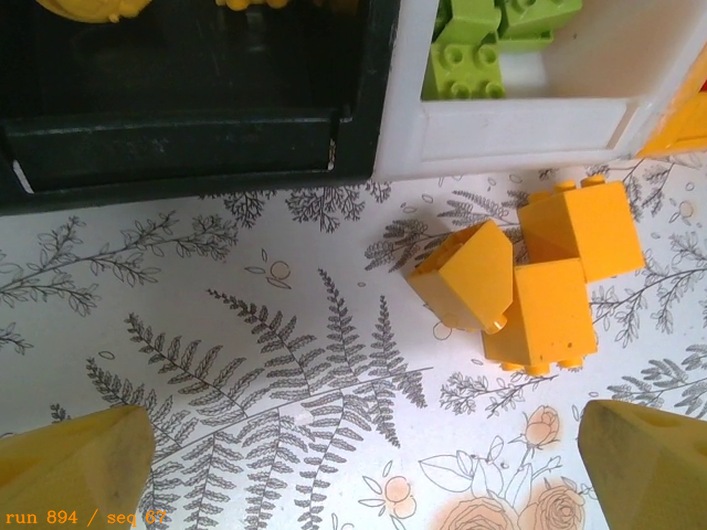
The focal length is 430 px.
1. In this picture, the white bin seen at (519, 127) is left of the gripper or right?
That's right.
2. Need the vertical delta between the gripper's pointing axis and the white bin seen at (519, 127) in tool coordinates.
Approximately 4.9 cm up.
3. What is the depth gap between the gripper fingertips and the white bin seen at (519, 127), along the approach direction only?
Something like 9.4 cm.
